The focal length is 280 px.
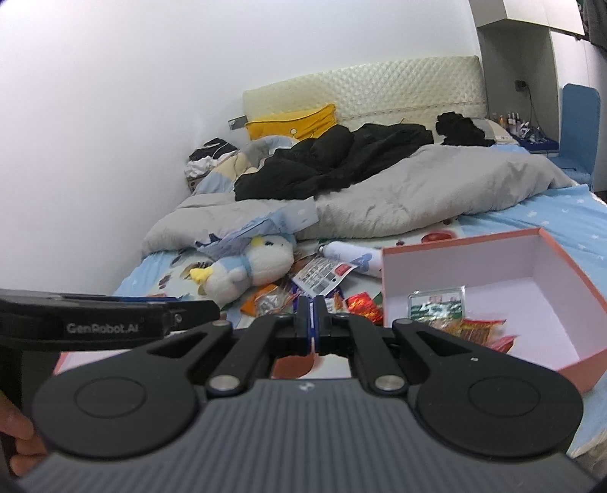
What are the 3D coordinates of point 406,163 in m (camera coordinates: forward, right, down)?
(0.858, 0.323, -0.234)

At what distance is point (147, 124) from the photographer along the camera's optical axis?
4.915 feet

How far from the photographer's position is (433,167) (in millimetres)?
826

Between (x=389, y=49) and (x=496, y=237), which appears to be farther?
(x=389, y=49)

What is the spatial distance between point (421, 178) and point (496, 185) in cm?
23.0

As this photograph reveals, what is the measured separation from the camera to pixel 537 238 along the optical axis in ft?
1.33

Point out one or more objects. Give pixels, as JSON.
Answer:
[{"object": "box", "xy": [569, 360]}]

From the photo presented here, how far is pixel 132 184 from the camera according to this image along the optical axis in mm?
1374

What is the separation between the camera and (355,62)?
1720 millimetres

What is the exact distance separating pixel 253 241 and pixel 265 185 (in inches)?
13.53

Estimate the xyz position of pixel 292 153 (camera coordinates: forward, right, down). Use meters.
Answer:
(0.988, -0.055, -0.297)

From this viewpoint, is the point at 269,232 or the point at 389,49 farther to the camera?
the point at 389,49

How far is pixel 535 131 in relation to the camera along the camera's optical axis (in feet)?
4.56

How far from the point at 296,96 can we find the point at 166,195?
1.13m

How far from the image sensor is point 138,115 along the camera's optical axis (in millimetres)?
1412

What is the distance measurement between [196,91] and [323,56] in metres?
1.08

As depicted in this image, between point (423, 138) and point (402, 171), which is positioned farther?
point (423, 138)

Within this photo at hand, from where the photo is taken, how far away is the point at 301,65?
1801mm
